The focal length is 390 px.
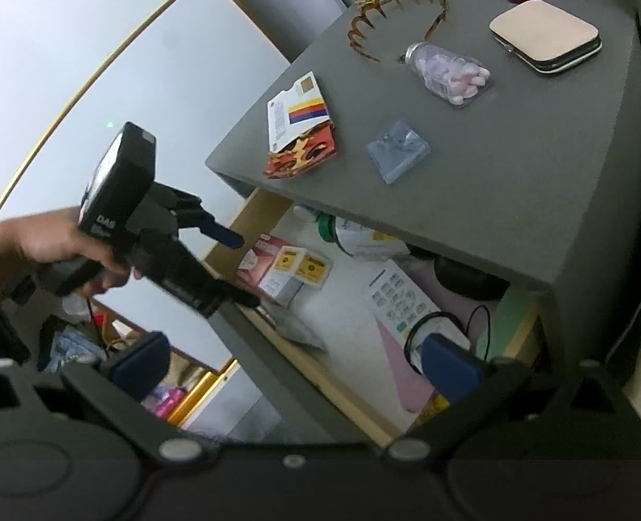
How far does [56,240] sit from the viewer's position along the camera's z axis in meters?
0.28

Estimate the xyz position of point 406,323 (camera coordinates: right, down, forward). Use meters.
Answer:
(0.076, 0.056, 0.333)

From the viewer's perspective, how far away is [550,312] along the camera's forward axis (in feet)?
0.58

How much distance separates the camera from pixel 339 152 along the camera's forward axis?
31.8 centimetres

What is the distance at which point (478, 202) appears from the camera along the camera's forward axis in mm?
204

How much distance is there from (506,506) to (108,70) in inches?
26.71

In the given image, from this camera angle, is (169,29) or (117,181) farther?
(169,29)

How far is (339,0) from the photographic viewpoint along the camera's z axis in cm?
64.1

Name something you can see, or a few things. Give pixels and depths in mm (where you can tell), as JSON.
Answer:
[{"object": "white striped packet", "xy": [295, 112], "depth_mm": 393}, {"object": "red packet", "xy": [304, 157], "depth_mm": 329}, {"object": "pill bag", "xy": [451, 71], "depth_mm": 245}, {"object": "open wooden drawer", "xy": [235, 221]}, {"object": "clear blue bag", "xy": [397, 149]}, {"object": "white printed card", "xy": [397, 294], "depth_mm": 353}]

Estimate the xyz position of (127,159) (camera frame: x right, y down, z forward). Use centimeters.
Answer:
(-13.7, -7.2, 24.5)

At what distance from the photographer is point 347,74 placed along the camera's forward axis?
0.40 metres

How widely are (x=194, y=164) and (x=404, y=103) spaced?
0.45 metres

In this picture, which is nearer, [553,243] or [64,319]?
[553,243]

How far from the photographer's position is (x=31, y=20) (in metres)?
0.39

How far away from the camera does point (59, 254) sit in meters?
0.28

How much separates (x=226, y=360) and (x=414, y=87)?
700 millimetres

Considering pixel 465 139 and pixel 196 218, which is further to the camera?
pixel 196 218

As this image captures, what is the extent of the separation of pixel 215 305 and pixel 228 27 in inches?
21.03
